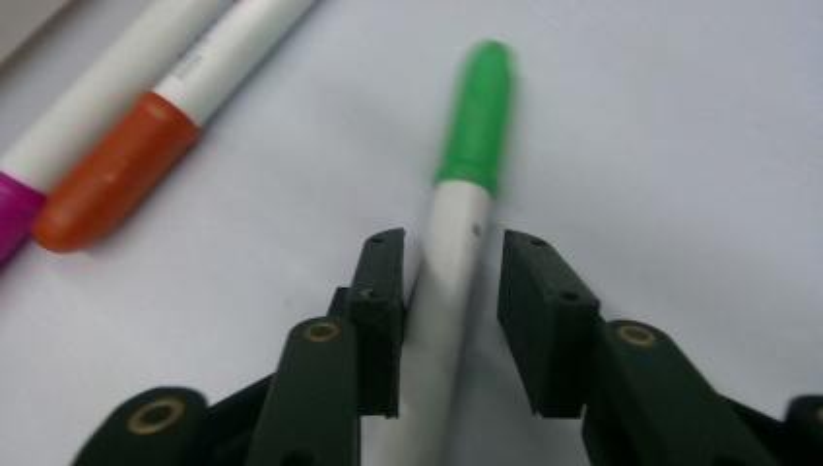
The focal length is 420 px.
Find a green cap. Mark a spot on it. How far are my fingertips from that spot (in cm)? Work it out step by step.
Where the fingertips would meet: pixel (444, 257), depth ≈ 11.2 cm
Green cap: pixel (482, 111), depth ≈ 11.9 cm
Forward = object depth - fingertip depth = 11.9 - 11.2 = 0.7 cm
Right of the fingertips ≈ 1.1 cm
Down from the fingertips ≈ -4.1 cm
Distance = √(forward² + right² + down²) = √(0.7² + 1.1² + (-4.1)²) = 4.3 cm
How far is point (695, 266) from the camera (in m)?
0.12
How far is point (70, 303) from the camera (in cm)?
11.2
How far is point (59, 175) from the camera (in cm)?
11.2
